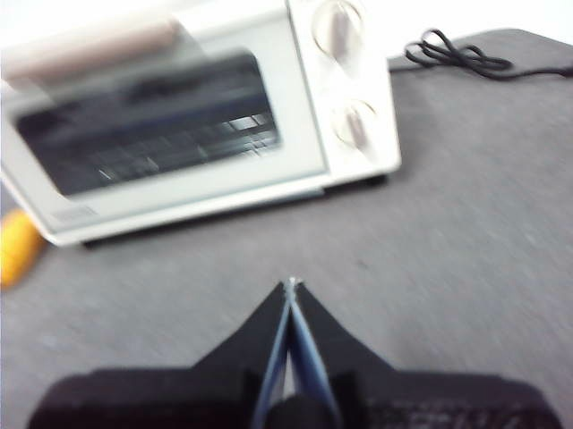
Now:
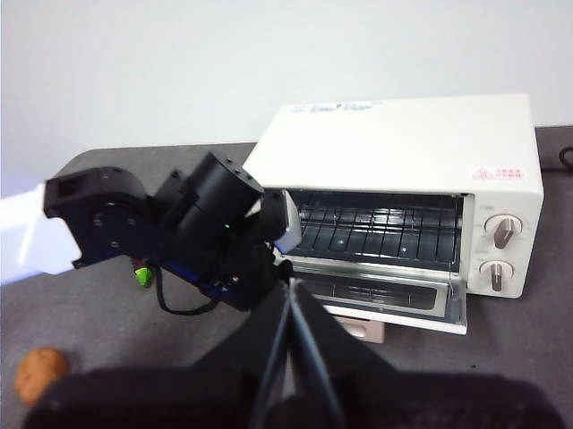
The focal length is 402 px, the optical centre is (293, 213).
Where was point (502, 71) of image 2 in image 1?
out of view
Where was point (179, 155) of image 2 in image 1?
out of view
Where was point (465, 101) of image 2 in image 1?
out of view
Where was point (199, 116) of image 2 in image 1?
out of view
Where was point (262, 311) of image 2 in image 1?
on the gripper
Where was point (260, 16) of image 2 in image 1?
out of view
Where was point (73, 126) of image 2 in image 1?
out of view
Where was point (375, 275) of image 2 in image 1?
[207, 199]
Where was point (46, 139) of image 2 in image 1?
out of view
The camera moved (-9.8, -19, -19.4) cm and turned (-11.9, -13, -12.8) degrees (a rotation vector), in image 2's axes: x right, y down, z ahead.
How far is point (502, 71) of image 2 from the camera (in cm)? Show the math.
Same point in image 1: out of view, so can't triangulate
Estimated depth ≈ 73.6 cm
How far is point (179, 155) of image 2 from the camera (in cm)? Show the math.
Same point in image 1: out of view, so can't triangulate
Estimated depth ≈ 101.4 cm
